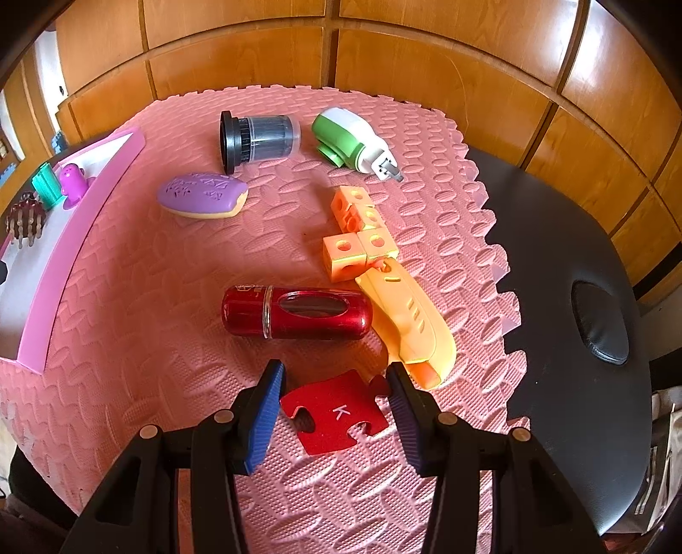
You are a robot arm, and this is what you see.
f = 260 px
Input: How much length does the red cylinder near 271,312 have in cm? Round it. Write numbers in words.
Output: Seven centimetres
Input: I want to know how far the red cylinder near 271,312 is from the camera. [cm] Round it. Write numbers in words.
Output: Eleven centimetres
Input: distance camera the purple toy near 195,195
[cm] Round it. Write numbers in words.
Output: Fifteen centimetres
Input: Let me know whether the red cylinder near 271,312 exceeds 5 centimetres in width.
Output: No
Input: Could you work out the distance between the red cylinder near 271,312 and the purple toy near 195,195 in cm? Round it. Write numbers in words.
Output: Eleven centimetres
